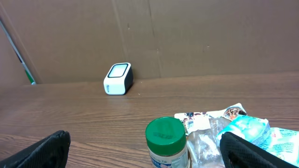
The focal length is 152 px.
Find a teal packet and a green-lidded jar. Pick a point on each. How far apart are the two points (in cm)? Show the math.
Teal packet: at (250, 128), depth ≈ 23.5 cm
Green-lidded jar: at (164, 140), depth ≈ 22.6 cm
Difference across the image ≈ 13.6 cm
Depth difference = 23.5 - 22.6 = 0.9 cm
Straight-line distance = √(difference across the image² + depth difference²) = √(13.6² + 0.9²) = 13.6 cm
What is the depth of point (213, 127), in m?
0.286
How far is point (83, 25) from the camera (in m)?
0.665
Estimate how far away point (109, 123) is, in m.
0.430
